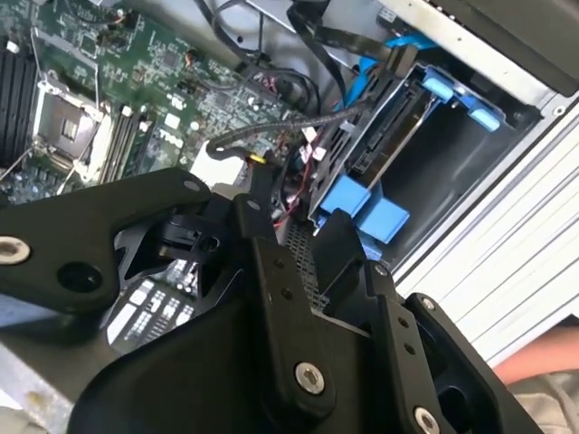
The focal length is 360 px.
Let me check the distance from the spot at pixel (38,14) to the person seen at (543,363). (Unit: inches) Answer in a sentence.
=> The 3D distance between the spot at pixel (38,14) and the person seen at (543,363) comes to 31.7 in.
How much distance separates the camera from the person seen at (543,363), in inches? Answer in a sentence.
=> The camera sees the person seen at (543,363) at a depth of 22.3 in.
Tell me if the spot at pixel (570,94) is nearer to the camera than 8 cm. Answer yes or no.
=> No
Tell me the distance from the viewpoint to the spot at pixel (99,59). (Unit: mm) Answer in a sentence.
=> The depth of the spot at pixel (99,59) is 343 mm.
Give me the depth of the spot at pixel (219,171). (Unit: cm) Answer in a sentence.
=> Relative to the camera, the spot at pixel (219,171) sits at a depth of 37.3 cm.
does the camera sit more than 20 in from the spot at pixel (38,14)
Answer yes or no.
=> No
